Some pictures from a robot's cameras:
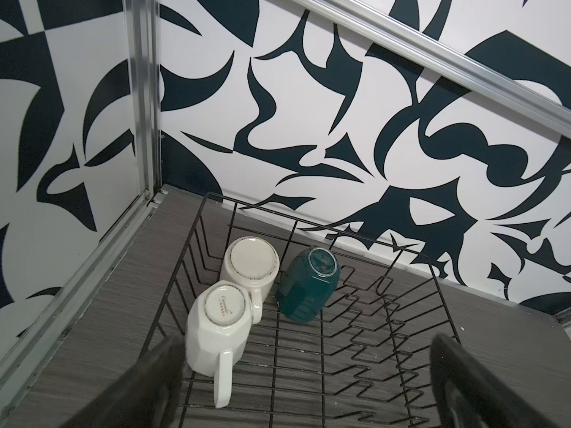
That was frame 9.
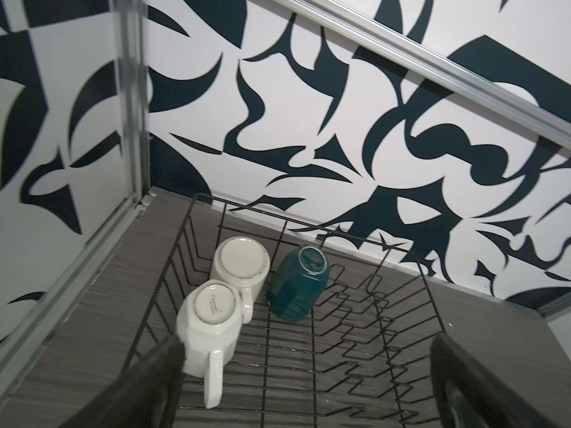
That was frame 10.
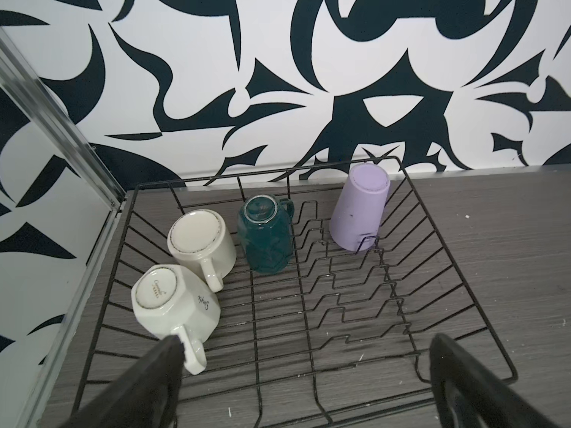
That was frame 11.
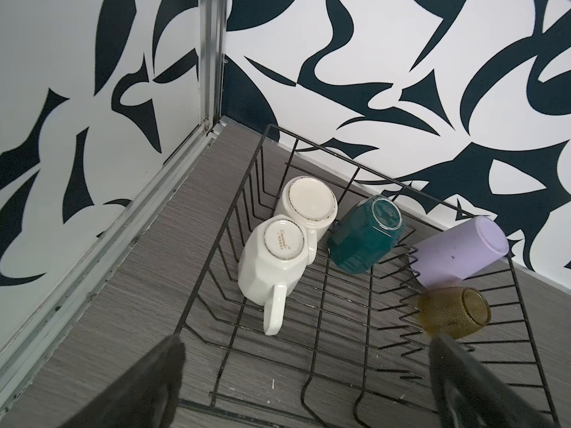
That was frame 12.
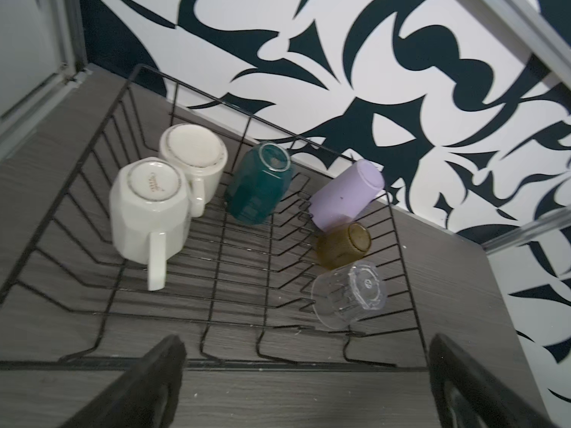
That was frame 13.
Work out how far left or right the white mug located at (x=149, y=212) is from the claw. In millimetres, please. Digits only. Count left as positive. 141
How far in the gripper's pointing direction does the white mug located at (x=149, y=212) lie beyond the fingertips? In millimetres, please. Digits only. 145
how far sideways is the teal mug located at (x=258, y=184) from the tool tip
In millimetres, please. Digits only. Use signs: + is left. 58
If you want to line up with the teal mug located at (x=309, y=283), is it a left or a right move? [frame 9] right
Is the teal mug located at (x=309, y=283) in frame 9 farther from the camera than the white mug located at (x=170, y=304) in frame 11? Yes
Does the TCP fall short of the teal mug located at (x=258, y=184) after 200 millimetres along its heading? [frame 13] Yes
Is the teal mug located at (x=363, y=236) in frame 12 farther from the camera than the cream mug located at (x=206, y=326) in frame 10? Yes
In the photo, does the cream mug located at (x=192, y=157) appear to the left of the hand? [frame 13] Yes
